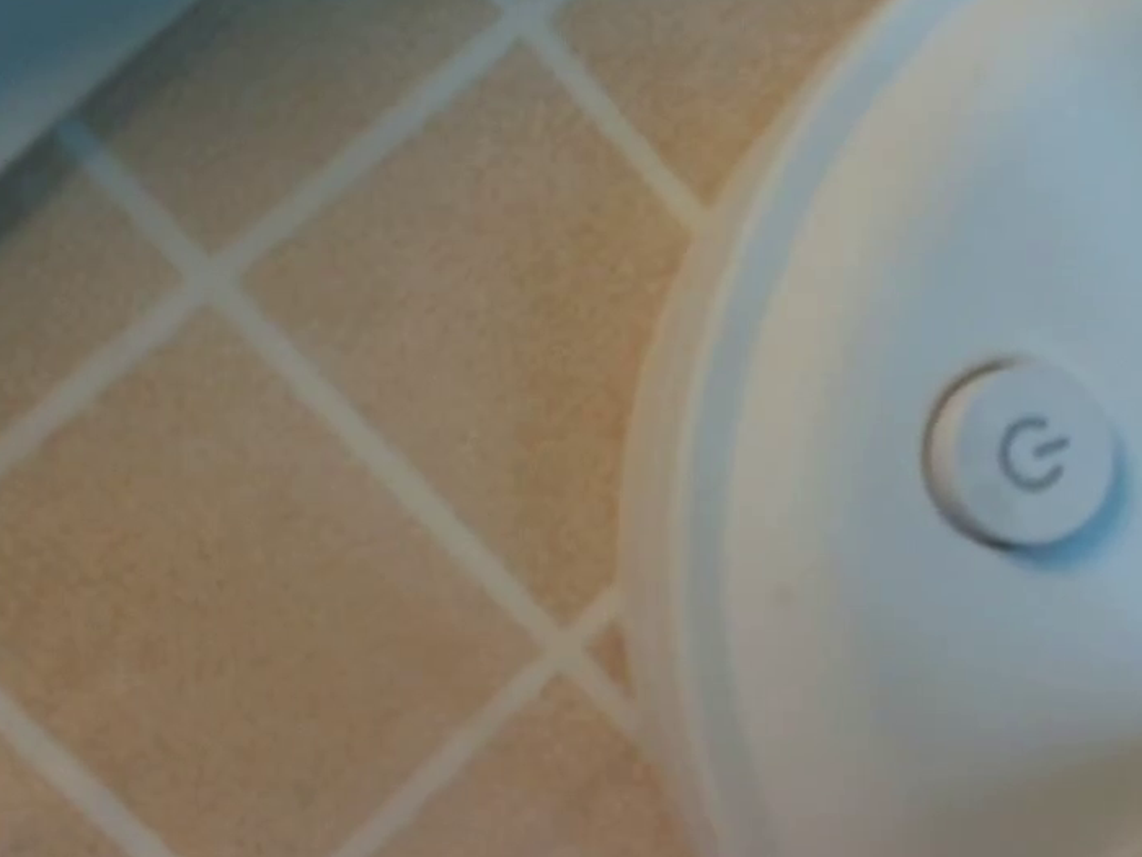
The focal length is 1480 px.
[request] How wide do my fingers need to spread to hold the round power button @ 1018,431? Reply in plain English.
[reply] Looks like 1.6 cm.
